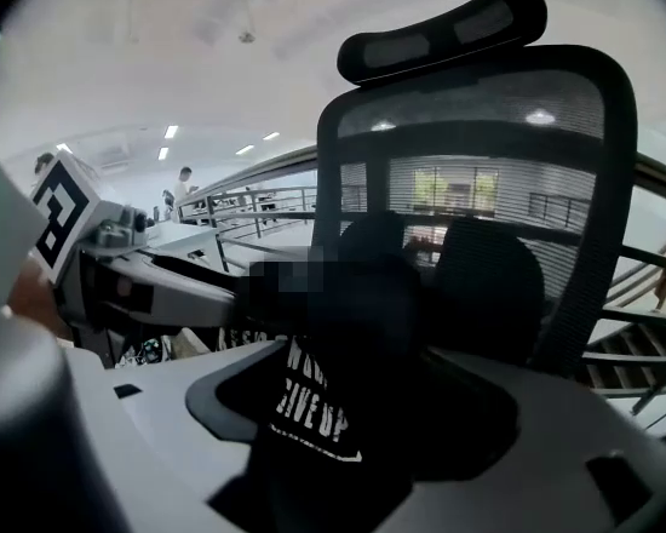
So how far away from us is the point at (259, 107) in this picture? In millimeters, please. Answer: roughly 2765 mm
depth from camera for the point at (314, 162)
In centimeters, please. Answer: roughly 53.9 cm
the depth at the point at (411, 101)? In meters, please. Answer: roughly 0.201 m
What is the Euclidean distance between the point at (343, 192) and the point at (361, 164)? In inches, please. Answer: roughly 2.4 in
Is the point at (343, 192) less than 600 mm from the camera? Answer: yes
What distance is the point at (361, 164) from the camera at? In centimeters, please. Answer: roughly 28.5 cm
